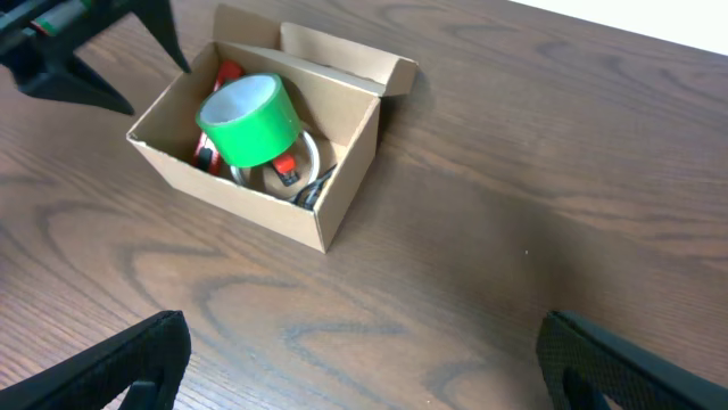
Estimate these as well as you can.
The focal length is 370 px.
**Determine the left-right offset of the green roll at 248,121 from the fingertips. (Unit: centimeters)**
left: 10.0

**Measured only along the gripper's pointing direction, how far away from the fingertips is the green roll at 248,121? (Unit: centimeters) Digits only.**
25.1

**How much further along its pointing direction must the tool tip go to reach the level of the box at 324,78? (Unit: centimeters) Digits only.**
30.6

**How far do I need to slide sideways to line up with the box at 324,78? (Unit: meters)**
left: 0.037

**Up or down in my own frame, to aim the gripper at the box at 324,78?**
up

